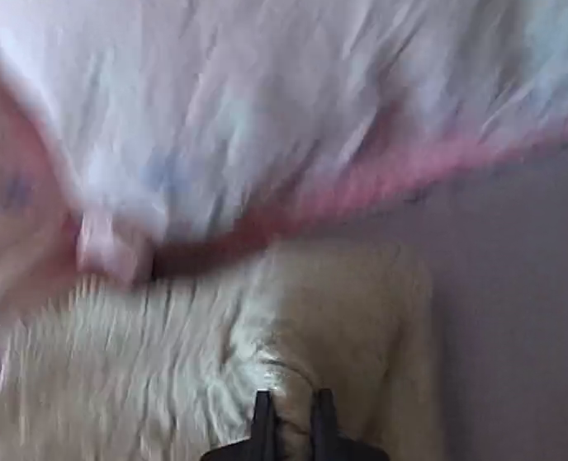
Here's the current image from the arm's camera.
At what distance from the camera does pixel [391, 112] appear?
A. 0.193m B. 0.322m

A.

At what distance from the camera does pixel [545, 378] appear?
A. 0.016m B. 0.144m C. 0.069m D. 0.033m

B.

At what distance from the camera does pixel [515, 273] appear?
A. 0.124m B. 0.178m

B.

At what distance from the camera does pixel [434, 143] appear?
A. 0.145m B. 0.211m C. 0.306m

B.

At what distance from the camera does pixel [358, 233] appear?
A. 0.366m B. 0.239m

B.

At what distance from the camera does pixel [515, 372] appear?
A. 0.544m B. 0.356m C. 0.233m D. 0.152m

D.

